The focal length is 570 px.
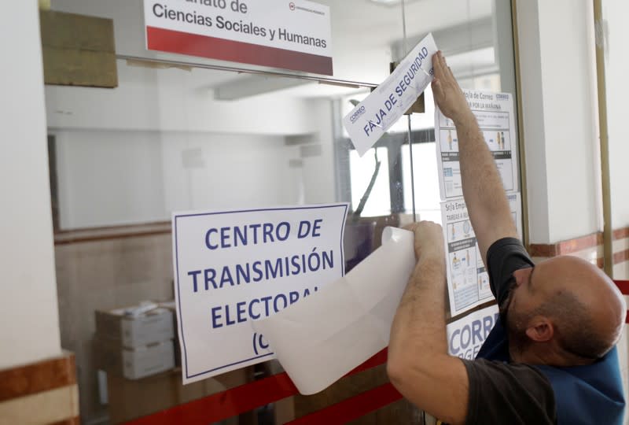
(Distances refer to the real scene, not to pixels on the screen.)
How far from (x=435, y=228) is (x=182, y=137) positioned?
0.78 metres

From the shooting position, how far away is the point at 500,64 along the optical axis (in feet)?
7.90

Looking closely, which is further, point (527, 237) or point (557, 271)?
point (527, 237)

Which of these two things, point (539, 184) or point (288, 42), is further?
point (539, 184)

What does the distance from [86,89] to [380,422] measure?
140cm

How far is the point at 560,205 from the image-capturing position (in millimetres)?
2566

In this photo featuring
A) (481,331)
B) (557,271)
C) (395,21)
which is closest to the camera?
(557,271)

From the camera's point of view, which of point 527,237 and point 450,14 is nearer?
point 450,14

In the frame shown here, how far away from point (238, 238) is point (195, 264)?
0.14m

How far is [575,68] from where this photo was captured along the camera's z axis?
2.67m

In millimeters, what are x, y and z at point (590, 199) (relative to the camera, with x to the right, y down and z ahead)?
(1375, -65, 2814)

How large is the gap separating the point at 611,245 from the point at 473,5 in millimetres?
1437

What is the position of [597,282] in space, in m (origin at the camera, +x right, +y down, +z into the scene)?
(0.60, 0.15, 1.20)

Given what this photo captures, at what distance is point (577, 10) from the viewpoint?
271 cm

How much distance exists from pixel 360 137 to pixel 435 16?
677mm

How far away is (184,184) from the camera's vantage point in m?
1.39

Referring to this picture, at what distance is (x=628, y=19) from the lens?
10.6ft

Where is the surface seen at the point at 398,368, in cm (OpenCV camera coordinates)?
(17, 32, 117)

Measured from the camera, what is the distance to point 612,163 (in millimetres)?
2945

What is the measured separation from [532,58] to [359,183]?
1171 millimetres

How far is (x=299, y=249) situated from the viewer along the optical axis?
1.58 meters

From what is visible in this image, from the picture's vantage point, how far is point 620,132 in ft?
10.0

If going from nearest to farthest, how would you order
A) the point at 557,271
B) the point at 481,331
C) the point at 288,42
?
the point at 557,271, the point at 288,42, the point at 481,331
